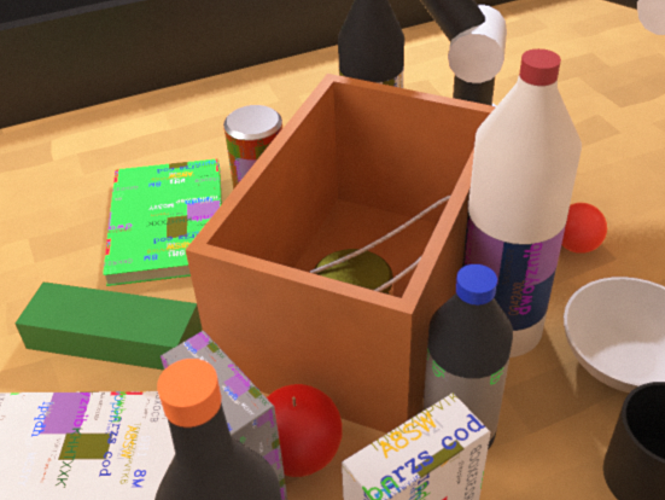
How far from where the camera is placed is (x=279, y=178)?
0.782m

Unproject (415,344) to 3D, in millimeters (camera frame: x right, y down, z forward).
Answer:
(68, 78, 654)

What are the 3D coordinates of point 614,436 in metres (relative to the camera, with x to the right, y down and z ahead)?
(0.235, 0.155, 0.658)

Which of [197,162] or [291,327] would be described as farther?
[197,162]

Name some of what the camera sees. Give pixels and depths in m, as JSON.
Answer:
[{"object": "book", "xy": [158, 219], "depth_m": 0.929}, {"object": "block", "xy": [106, 324], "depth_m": 0.786}, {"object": "bottle", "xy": [470, 348], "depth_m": 0.611}, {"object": "ball", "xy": [584, 228], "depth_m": 0.850}]

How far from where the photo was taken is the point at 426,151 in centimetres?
86.5

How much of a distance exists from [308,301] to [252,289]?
0.169 feet

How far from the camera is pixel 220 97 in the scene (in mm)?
1148

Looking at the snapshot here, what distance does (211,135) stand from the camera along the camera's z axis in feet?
3.538

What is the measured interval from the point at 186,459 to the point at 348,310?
0.766 feet

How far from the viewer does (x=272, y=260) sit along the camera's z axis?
819 mm

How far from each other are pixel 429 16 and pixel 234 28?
0.334m

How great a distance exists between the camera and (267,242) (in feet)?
2.609

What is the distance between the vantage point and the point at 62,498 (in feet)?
2.254

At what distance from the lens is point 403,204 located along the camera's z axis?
93.0 centimetres

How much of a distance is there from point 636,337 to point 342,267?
0.306 meters

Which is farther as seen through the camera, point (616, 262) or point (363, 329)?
point (616, 262)

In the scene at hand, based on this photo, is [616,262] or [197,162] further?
[197,162]
